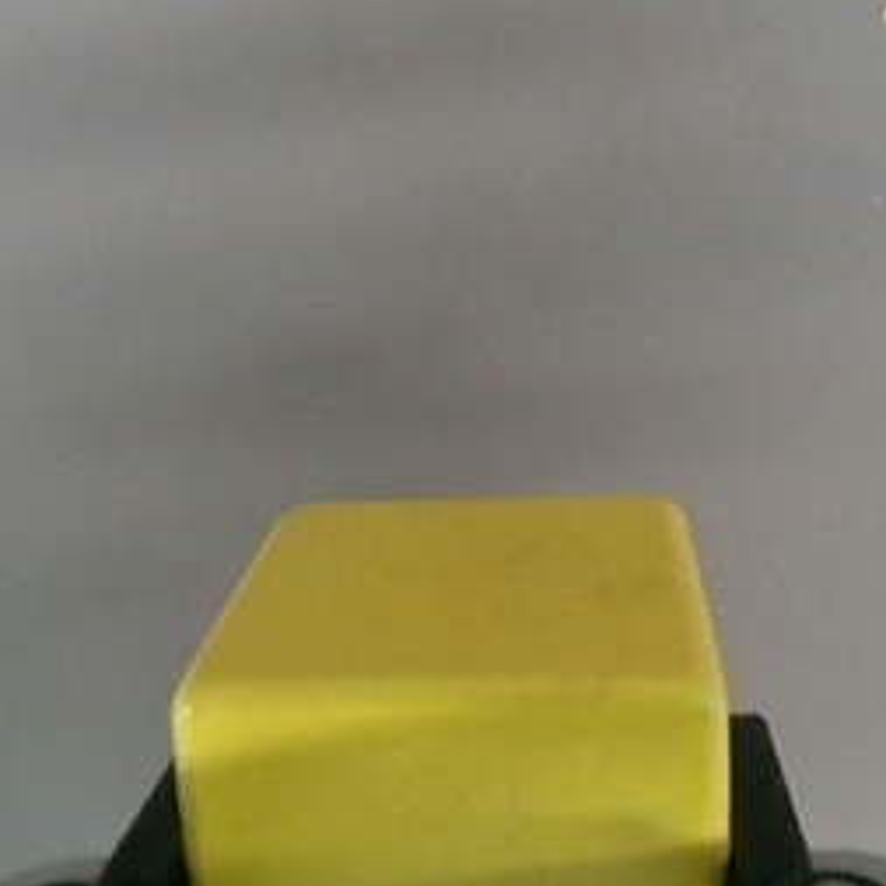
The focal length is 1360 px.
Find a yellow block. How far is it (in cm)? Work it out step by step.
Pixel: (446, 716)
Opposite edges: (183, 810), (726, 810)
Apparent span = 726 - 183 = 543 px
Real span ~ 5.0 cm
Depth = focal length * real span / apparent span = 1360 * 5.0 / 543 = 12.5 cm
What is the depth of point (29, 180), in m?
0.342
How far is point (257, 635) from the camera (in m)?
0.132
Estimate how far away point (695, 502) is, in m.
0.359
